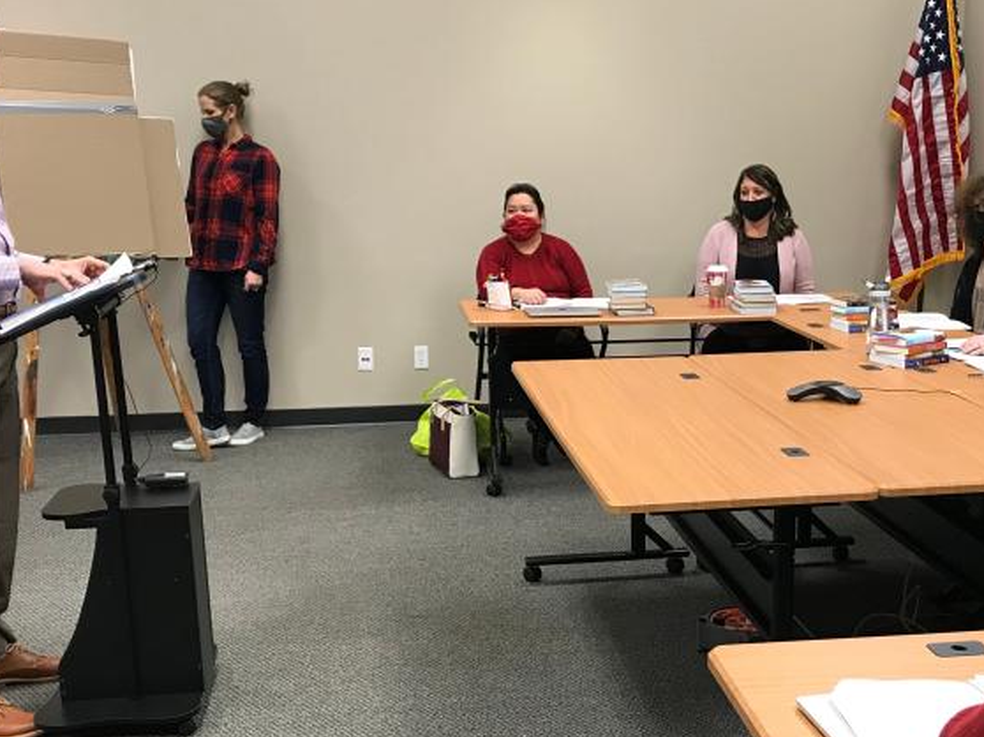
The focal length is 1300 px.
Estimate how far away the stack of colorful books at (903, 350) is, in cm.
414.8
